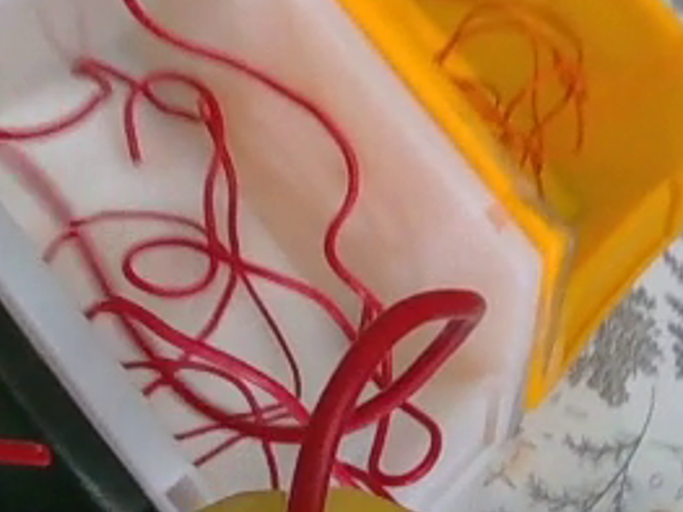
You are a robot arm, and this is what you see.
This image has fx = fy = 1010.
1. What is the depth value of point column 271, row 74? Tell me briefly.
Looks like 0.282 metres.
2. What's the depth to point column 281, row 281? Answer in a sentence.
Point column 281, row 281 sits about 0.316 metres away.
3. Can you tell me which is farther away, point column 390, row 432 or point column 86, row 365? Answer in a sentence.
Point column 390, row 432 sits farther back.
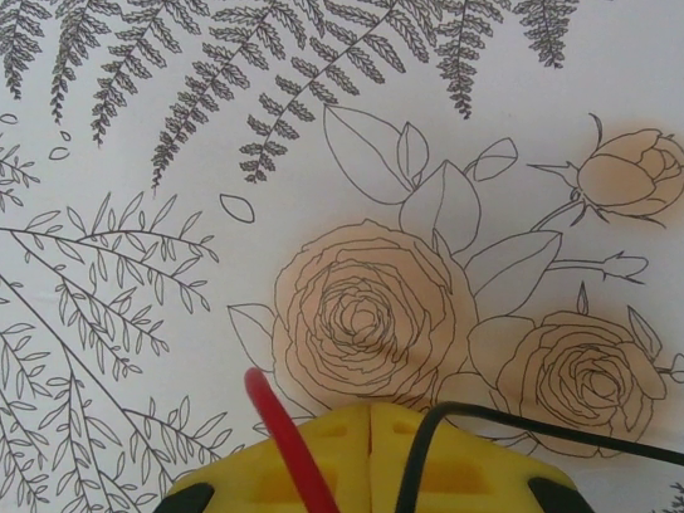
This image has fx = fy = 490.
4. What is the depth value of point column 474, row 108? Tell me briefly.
Looks like 0.094 metres.
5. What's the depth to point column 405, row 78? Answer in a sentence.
Point column 405, row 78 sits about 0.098 metres away.
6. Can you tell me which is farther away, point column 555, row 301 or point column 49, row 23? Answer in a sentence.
Point column 49, row 23 sits farther back.
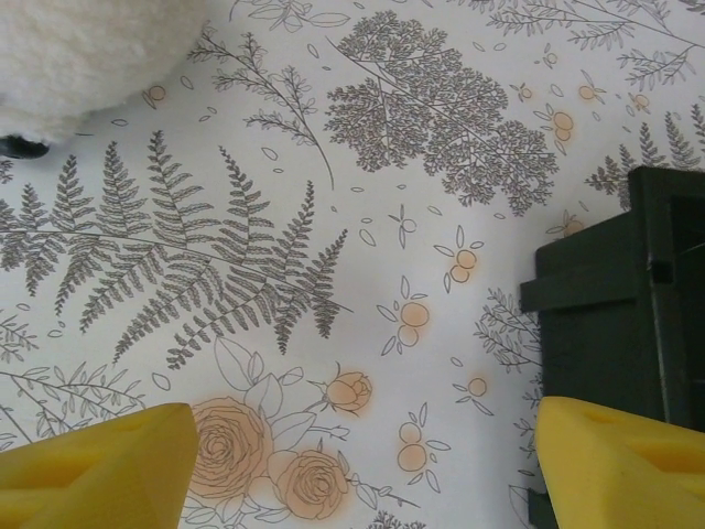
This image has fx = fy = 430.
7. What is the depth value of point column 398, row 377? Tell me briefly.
Looks like 0.188 metres.
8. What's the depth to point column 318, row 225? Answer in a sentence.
Point column 318, row 225 sits about 0.196 metres away.
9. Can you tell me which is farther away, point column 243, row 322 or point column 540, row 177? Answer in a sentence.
Point column 540, row 177 sits farther back.
